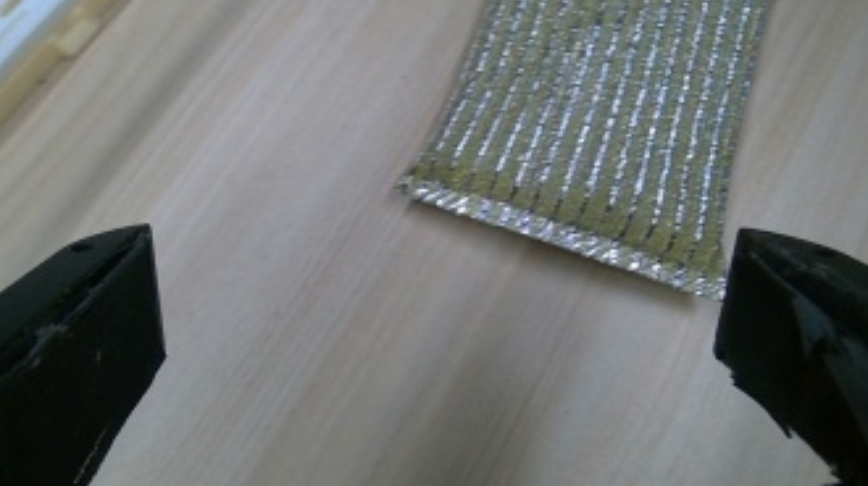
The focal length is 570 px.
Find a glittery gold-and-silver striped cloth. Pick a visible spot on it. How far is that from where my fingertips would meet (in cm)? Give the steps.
Where the fingertips would meet: pixel (435, 253), depth ~ 11.4 cm
Glittery gold-and-silver striped cloth: pixel (577, 153), depth ~ 18.2 cm
Forward = object depth - fingertip depth = 18.2 - 11.4 = 6.8 cm
Right of the fingertips ~ 5.1 cm
Down from the fingertips ~ -2.7 cm
Distance = sqrt(forward**2 + right**2 + down**2) = sqrt(6.8**2 + 5.1**2 + (-2.7)**2) = 8.9 cm
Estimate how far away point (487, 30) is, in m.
0.202
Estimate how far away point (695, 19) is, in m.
0.199
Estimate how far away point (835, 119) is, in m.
0.184
